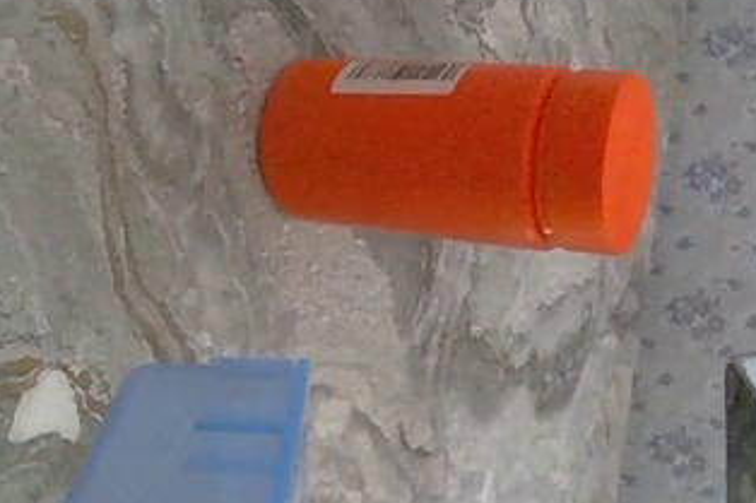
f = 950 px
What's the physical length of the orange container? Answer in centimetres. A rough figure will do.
About 12 centimetres.

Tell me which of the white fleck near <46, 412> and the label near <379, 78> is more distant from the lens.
The label.

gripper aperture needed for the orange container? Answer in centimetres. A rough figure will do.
About 5 centimetres.

